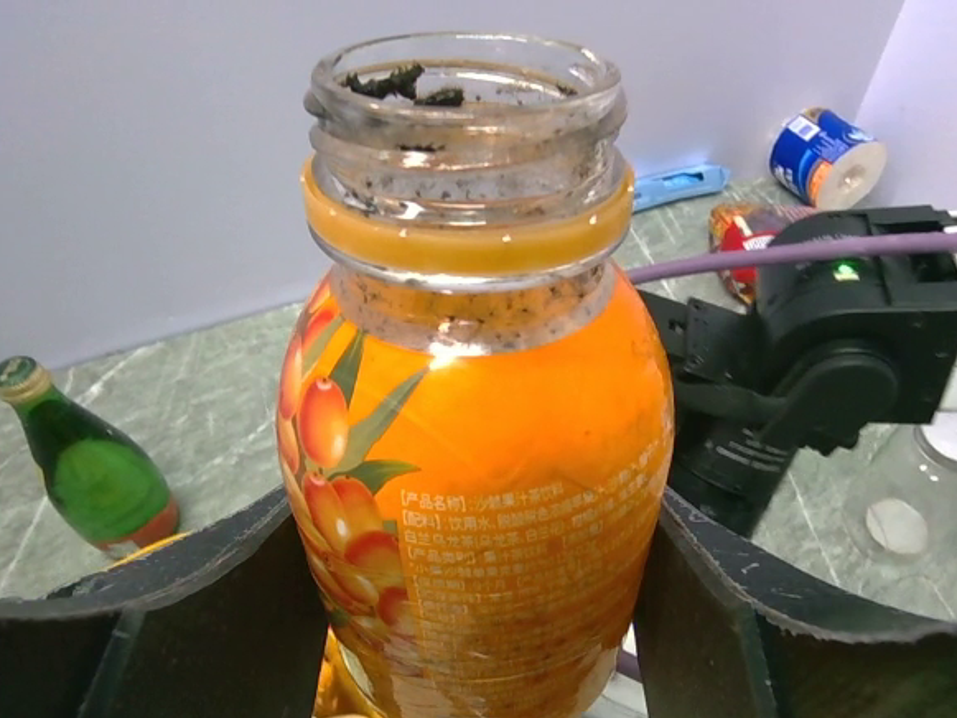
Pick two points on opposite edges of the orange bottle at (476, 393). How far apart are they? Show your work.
True size: about 6.0 cm
Opposite edges: (280, 393), (671, 393)
Size in pixels = 671 - 280 = 391 px
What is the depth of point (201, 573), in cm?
8.4
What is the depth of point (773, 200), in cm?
87.9
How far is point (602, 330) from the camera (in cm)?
9.1
